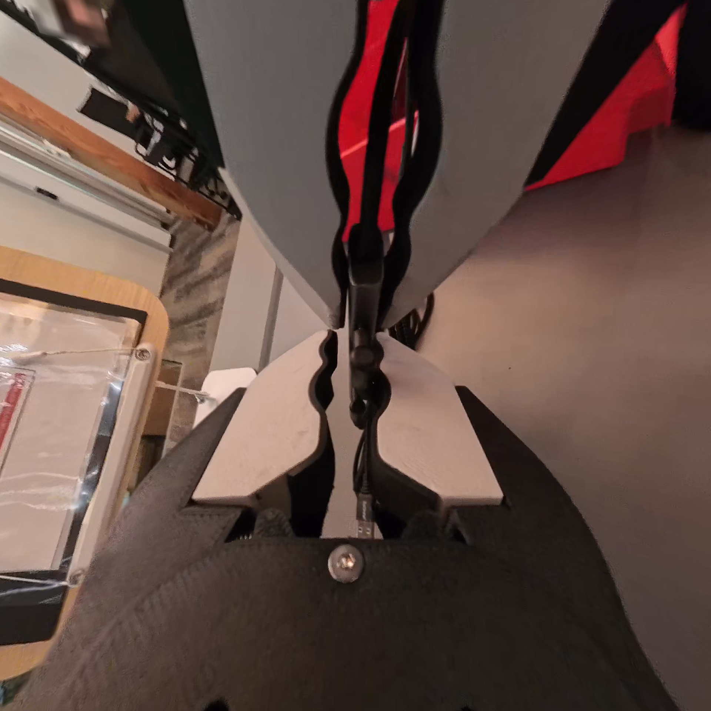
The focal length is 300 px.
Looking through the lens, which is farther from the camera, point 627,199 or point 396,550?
point 627,199

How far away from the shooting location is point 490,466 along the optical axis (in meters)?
0.070

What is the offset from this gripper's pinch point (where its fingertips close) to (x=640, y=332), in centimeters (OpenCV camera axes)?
(15.8, -0.3, 2.0)

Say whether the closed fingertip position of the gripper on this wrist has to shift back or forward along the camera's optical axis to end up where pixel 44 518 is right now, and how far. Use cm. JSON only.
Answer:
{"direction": "forward", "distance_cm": 10.7}

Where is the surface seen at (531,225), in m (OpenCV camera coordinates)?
(0.129, -0.095, 0.217)

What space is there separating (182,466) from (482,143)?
0.095 m

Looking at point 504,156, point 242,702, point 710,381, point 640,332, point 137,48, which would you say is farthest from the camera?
point 137,48

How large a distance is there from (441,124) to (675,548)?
0.668ft

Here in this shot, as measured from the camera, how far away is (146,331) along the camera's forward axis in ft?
1.010

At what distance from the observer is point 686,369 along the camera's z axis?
150mm

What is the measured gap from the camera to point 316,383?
0.096m

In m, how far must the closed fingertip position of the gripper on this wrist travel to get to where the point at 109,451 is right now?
0.269

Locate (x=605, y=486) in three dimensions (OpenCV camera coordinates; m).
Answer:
(0.132, 0.069, 0.158)

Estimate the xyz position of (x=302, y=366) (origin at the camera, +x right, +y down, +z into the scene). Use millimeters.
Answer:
(-18, 4, 104)

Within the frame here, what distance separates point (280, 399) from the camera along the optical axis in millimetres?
90

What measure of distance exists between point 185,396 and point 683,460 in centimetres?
272.0

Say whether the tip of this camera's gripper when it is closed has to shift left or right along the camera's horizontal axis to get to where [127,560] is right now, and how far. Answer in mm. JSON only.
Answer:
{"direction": "left", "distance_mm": 41}

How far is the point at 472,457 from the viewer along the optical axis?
0.236 feet

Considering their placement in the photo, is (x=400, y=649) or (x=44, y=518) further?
(x=44, y=518)

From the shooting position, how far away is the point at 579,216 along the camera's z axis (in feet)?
0.650

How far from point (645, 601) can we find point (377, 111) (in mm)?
227

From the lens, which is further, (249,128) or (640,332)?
(640,332)

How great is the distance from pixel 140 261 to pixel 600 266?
14.355 feet

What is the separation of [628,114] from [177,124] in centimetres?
196.6

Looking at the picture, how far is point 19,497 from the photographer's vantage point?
9.72 inches

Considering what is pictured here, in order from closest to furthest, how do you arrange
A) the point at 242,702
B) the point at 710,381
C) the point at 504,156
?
the point at 242,702, the point at 504,156, the point at 710,381

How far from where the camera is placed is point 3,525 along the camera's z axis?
0.240 meters
